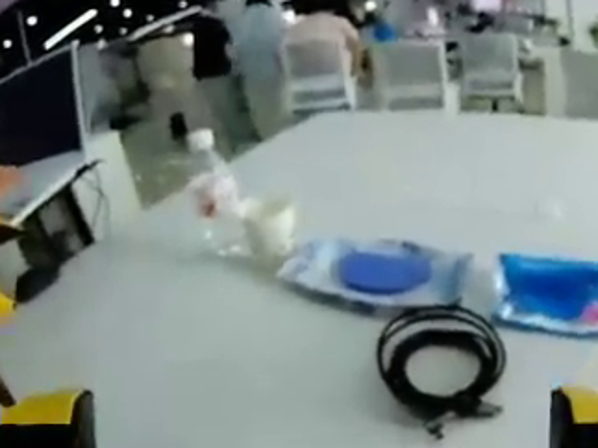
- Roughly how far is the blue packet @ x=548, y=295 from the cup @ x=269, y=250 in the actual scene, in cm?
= 32.5
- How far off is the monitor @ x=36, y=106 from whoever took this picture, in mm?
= 656
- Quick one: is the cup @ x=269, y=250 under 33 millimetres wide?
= nope
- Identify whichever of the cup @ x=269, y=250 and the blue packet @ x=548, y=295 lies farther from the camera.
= cup
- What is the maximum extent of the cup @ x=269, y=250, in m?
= 0.085
